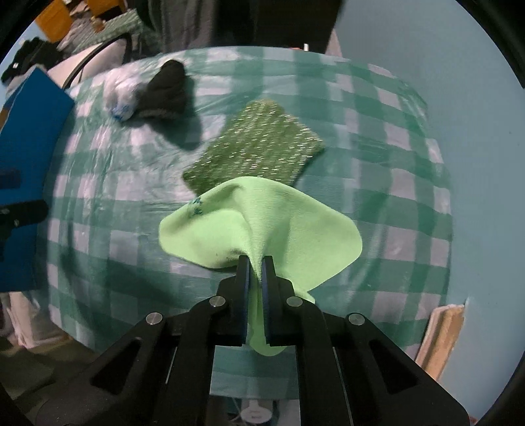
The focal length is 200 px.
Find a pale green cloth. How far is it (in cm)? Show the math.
Location: (258, 218)
Opposite edges: (252, 264), (278, 182)
Size in the image = sqrt((278 - 252)^2 + (264 - 182)^2) = 86 px
Real size ≈ 5.2 cm
Depth = focal length * real size / size in the image = 200 * 5.2 / 86 = 12.1 cm
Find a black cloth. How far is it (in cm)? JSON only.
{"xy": [164, 98], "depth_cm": 13.8}
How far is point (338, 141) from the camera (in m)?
0.169
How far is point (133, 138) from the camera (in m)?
0.176
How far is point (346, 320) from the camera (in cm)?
6.3
